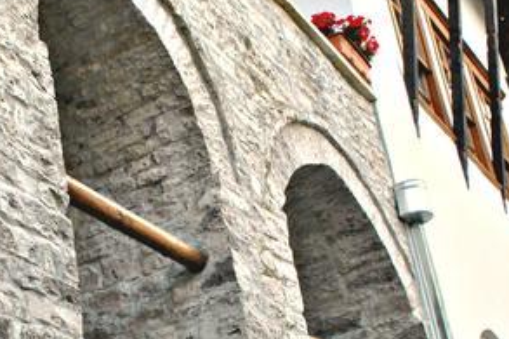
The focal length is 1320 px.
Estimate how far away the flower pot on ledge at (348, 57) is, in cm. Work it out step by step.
Endpoints: (330, 33), (370, 78)
True size: about 39.3 cm
Size in pixels = sqrt((370 - 330)^2 + (78 - 33)^2) = 60 px
Depth = focal length * true size / size in pixels = 1320 * 39.3 / 60 = 864.6 cm
